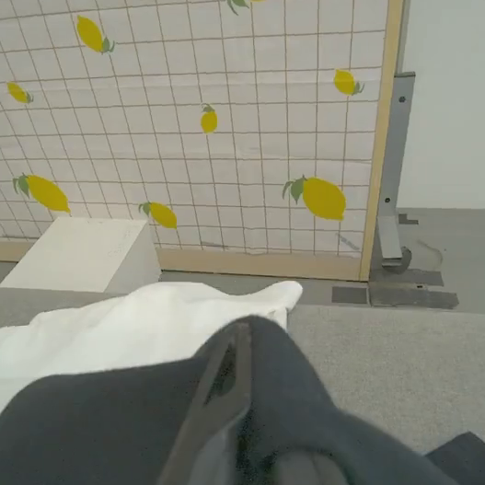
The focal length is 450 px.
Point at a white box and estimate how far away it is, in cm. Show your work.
Position in the image: (94, 256)
Edges: (26, 252), (157, 258)
Size in pixels = √((157 - 26)² + (258 - 252)²) = 131 px
Real size ≈ 27.0 cm
Distance from the camera = focal length · real size / size in pixels = 450 · 27.0 / 131 = 92.7 cm
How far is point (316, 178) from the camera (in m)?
0.836
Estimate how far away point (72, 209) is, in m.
1.007
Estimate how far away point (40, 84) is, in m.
0.819
